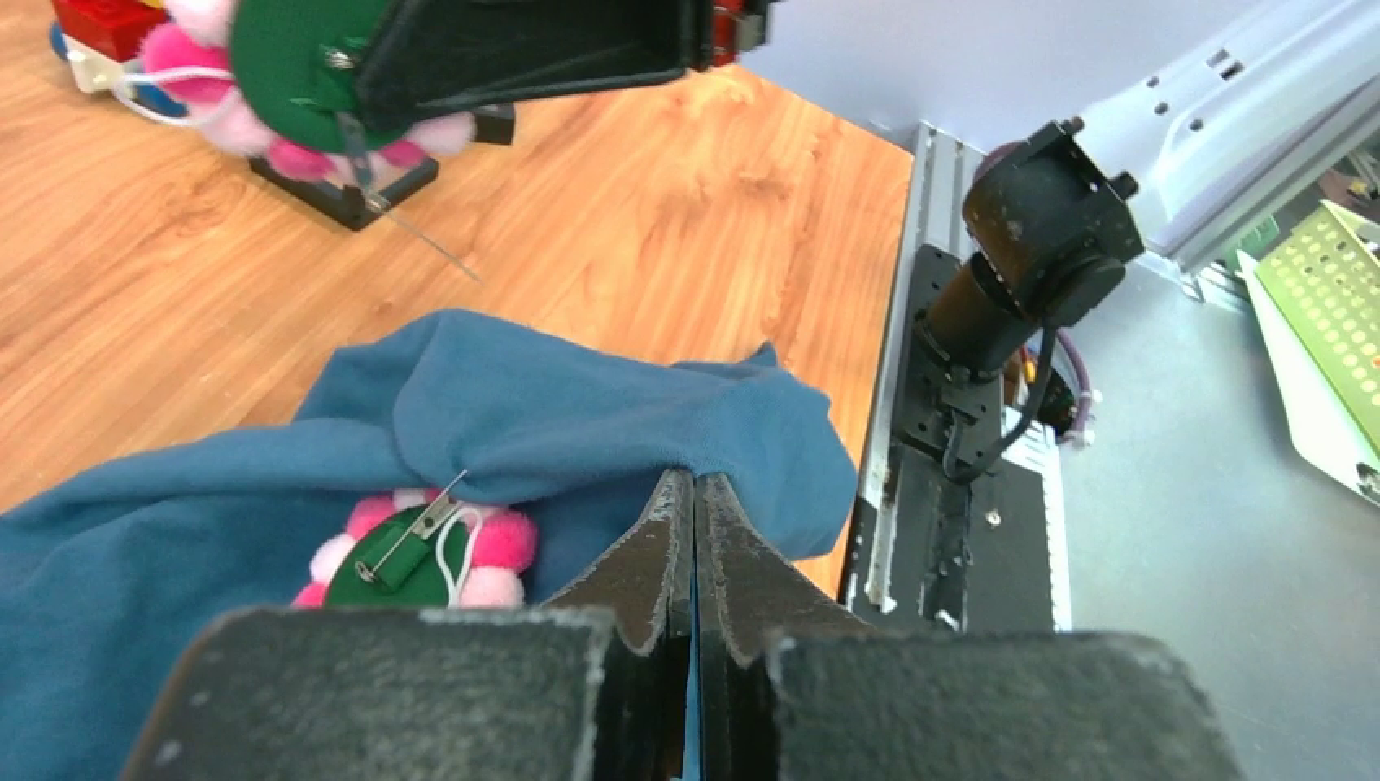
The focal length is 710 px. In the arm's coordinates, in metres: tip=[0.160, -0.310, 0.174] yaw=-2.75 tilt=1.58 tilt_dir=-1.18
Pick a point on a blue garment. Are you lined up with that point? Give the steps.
Blue garment: at (174, 537)
Where the gripper would land, going straight down: (570, 699)
Offset right in the image ~ -0.129 m
Offset up in the image ~ 0.017 m
Image right, in the arm's axes = (cos(yaw), sin(yaw)) = (cos(-2.75), sin(-2.75)) = (-0.924, -0.382)
Image up, in the arm's axes = (-sin(yaw), cos(yaw)) = (0.382, -0.924)
Move = offset right * image right + offset up * image up = -0.129 * (-0.924, -0.382) + 0.017 * (0.382, -0.924) = (0.126, 0.034) m
New position = tip + move = (0.160, -0.310) + (0.126, 0.034) = (0.286, -0.276) m
Distance to move = sqrt(0.126**2 + 0.034**2) = 0.131 m
Lined up (within 0.02 m)? 0.131 >= 0.02, so no
